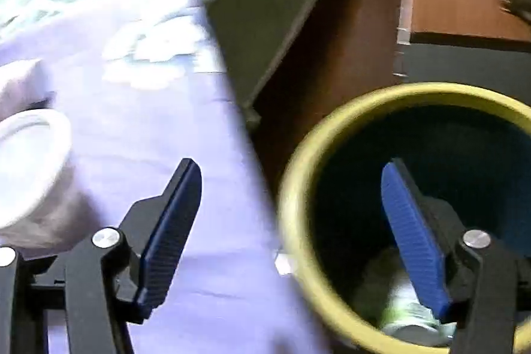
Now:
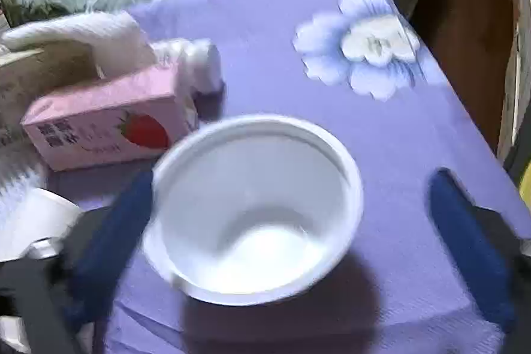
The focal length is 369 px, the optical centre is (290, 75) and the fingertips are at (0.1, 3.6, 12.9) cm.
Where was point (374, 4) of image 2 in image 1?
[174, 9]
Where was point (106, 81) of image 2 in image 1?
out of view
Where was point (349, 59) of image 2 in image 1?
[137, 60]
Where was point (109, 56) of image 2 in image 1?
out of view
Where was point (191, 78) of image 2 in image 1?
[18, 90]
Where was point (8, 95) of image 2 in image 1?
out of view
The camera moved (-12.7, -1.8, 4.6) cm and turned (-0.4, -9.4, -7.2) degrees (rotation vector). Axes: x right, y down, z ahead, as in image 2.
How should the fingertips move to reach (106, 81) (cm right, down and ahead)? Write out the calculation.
Same point in image 1: out of view, so can't triangulate
Estimated depth ~ 23.3 cm
Right of the camera ~ -12.7 cm
Down from the camera ~ 0.4 cm
Offset = (right, down, depth) - fingertips = (-12.7, 0.4, 23.3) - (0.1, 3.6, 12.9) = (-12.8, -3.2, 10.4) cm
Between the fingers? no
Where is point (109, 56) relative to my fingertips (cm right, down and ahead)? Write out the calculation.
Same point in image 1: out of view, so can't triangulate
Estimated depth ~ 23.5 cm
Right of the camera ~ -12.5 cm
Down from the camera ~ -1.4 cm
Offset = (right, down, depth) - fingertips = (-12.5, -1.4, 23.5) - (0.1, 3.6, 12.9) = (-12.6, -5.0, 10.6) cm
Between the fingers? no
